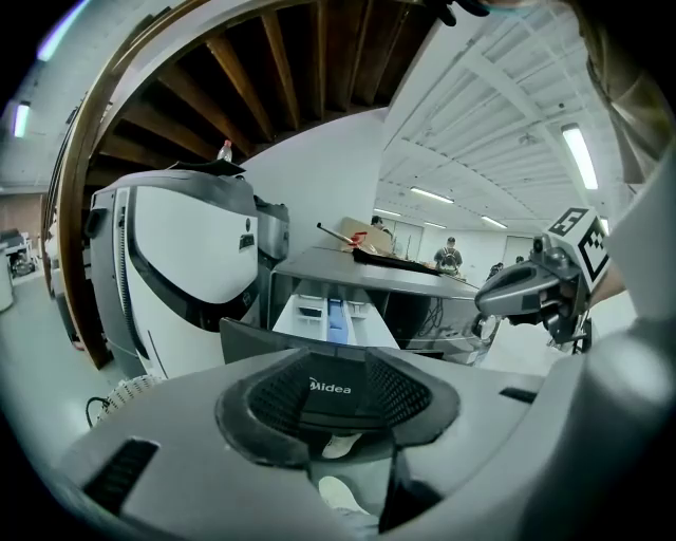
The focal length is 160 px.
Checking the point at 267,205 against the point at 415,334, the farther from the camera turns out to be the point at 267,205.
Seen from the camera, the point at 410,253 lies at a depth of 495.1 centimetres.
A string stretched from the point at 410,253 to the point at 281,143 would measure 473.0 centimetres.
